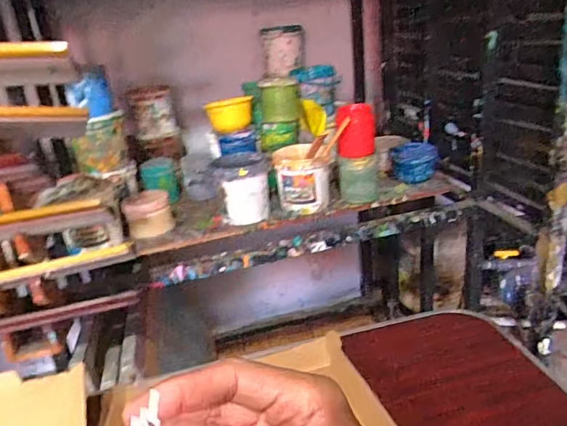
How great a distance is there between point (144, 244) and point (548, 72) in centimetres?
78.0

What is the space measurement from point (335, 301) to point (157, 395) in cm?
155.3

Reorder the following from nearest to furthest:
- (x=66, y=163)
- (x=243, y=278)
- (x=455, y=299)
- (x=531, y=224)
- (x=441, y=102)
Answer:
(x=531, y=224) → (x=441, y=102) → (x=66, y=163) → (x=455, y=299) → (x=243, y=278)

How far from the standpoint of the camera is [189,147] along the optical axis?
1396mm

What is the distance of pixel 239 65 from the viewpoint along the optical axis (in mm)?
1436

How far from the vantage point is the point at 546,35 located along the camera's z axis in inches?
28.98

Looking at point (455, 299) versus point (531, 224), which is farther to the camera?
point (455, 299)

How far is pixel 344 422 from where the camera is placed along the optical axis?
211 mm

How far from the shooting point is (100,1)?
1.25m

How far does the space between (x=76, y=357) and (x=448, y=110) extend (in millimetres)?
906

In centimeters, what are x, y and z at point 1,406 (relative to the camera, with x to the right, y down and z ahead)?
(-32.3, 22.1, 54.0)

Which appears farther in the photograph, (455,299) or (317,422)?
(455,299)

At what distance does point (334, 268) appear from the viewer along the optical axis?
1714mm

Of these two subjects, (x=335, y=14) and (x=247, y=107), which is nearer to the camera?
(x=247, y=107)

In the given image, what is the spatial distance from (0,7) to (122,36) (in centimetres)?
45.5

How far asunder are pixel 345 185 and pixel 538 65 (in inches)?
16.05

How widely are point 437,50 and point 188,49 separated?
71.8cm

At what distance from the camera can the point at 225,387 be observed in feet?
0.71

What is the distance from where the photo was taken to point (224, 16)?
1.37 meters

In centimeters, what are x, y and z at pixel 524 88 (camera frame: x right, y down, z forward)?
(40.8, -21.1, 79.8)

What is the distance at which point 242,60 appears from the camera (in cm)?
143.1

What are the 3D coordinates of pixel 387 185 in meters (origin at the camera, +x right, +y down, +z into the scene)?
(0.241, -0.063, 1.096)

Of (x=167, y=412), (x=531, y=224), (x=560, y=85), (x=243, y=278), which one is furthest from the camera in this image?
(x=243, y=278)
